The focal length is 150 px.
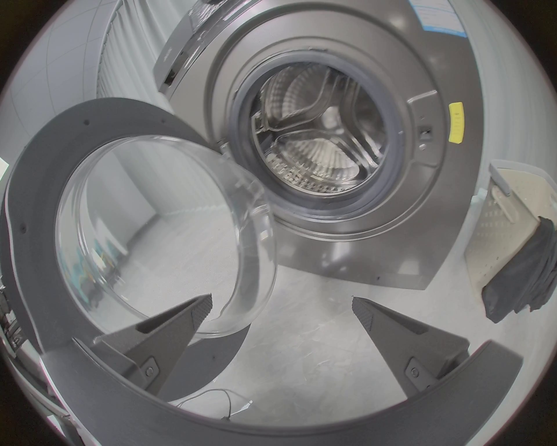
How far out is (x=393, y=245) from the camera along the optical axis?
0.945ft

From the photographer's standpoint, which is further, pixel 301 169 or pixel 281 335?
pixel 301 169

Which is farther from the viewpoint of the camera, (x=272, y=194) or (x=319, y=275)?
(x=319, y=275)

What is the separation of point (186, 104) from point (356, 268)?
0.63 m

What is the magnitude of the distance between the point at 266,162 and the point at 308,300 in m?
0.48

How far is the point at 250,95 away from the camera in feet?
0.72

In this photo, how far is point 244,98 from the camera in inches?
8.68

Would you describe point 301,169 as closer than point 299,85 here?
No

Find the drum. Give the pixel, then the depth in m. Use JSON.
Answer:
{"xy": [316, 134], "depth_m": 0.475}

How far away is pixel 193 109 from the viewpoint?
0.27 meters

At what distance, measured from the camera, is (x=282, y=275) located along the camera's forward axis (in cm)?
64.0

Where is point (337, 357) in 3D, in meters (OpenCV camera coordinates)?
(0.170, 0.388, 0.328)

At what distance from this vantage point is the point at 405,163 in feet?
0.59

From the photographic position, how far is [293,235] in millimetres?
442

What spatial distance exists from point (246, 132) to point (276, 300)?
0.57 metres

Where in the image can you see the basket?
[502, 226]

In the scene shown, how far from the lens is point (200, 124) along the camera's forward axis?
301mm

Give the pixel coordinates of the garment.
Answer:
(522, 273)

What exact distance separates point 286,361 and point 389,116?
633 millimetres

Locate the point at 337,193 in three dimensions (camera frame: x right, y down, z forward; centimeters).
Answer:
(13.9, -6.8, 33.9)
